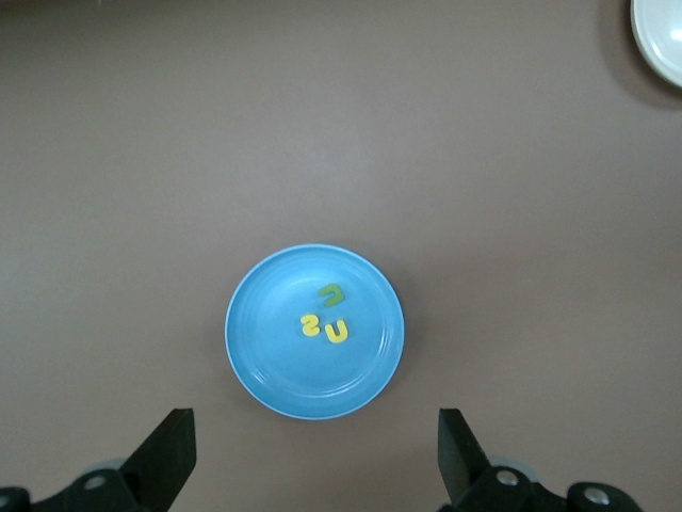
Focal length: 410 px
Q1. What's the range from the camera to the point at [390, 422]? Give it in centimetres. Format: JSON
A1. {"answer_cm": 49.2}

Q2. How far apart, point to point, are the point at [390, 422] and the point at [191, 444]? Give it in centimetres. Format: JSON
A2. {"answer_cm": 38.5}

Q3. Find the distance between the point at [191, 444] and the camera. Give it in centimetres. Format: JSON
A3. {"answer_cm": 14.7}

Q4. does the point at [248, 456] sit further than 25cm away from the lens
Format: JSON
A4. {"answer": true}

